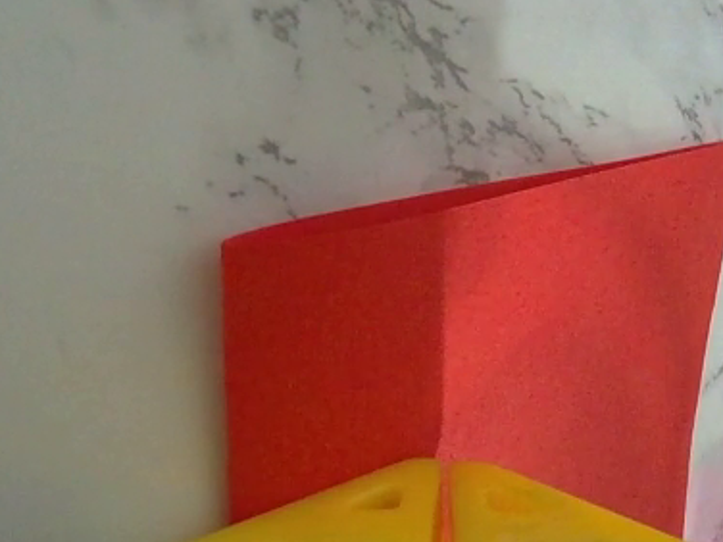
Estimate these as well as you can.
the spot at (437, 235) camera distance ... 0.083 metres
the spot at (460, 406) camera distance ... 0.092 metres
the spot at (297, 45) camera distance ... 0.068 metres
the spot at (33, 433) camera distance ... 0.063 metres
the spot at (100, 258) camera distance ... 0.062 metres
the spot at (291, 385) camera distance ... 0.076 metres
